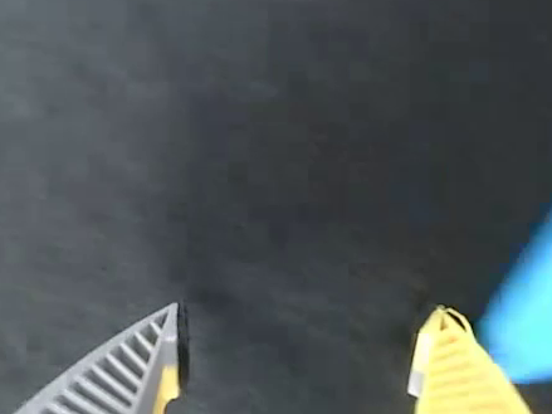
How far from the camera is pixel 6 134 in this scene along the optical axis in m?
0.107

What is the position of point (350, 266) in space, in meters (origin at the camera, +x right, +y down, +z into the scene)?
(0.014, 0.011, 0.111)

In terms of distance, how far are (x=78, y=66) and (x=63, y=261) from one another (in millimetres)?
39

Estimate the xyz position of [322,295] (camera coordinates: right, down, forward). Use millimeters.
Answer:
(9, 17, 113)

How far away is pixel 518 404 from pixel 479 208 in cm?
3.4

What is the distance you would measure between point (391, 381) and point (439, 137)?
5.0cm

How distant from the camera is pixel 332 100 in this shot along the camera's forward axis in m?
0.103

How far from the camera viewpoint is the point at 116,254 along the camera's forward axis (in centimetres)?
11.3

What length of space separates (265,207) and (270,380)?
3.8 cm

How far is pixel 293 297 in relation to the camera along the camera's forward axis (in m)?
0.113

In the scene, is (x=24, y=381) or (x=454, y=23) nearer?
(x=454, y=23)

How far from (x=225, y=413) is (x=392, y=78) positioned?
76mm

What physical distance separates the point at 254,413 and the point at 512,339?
0.174 feet

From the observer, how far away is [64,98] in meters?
0.105

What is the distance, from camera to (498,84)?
0.333ft

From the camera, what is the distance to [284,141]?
0.105 m

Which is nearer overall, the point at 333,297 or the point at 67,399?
the point at 67,399

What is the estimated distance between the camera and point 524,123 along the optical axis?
0.103 metres

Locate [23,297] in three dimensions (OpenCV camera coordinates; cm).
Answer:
(-5.4, 1.9, 11.7)

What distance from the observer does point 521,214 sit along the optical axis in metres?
0.108
